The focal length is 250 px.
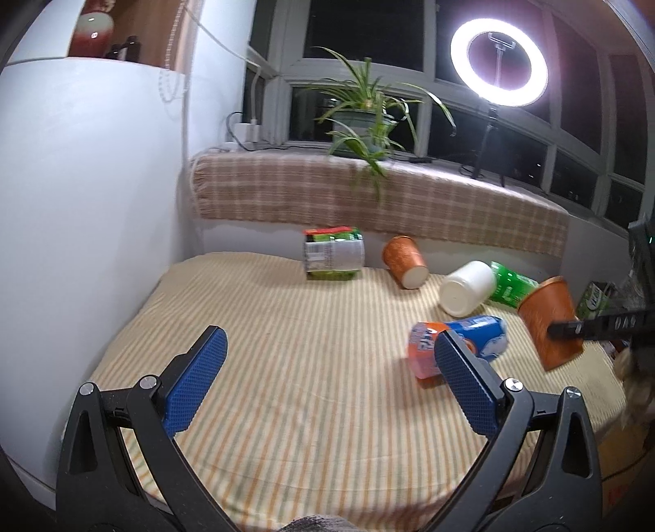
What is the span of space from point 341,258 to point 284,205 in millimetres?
168

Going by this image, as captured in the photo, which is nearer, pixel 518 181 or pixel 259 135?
pixel 259 135

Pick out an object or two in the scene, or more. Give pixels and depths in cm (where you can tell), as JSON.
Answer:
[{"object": "white wall", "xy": [82, 205]}, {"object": "green can", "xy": [511, 289], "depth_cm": 37.9}, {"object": "orange-blue can", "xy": [479, 333], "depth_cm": 24.3}, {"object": "white cup", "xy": [466, 289], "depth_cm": 33.4}, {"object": "potted plant", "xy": [364, 118], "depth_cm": 50.5}, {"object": "green-white tin", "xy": [333, 255], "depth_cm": 41.4}]

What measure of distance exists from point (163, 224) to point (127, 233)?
105mm

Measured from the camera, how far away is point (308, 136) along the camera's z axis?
1155mm

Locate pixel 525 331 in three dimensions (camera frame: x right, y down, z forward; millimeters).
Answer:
(347, 128, 328)

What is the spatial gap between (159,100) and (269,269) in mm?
401

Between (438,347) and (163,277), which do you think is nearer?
(438,347)

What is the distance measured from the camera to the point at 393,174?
1.475 ft

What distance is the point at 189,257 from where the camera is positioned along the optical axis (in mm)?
534

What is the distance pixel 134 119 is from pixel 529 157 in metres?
1.749

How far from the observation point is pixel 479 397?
2.51 inches

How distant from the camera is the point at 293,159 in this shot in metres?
0.455

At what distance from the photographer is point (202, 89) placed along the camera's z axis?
43.1cm

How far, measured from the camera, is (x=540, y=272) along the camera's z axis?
515 mm

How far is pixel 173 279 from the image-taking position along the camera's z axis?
1.309 feet

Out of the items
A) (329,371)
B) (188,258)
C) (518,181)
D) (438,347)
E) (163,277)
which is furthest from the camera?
(518,181)

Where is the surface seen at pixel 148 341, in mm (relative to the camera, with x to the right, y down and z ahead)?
(-236, 109, 257)
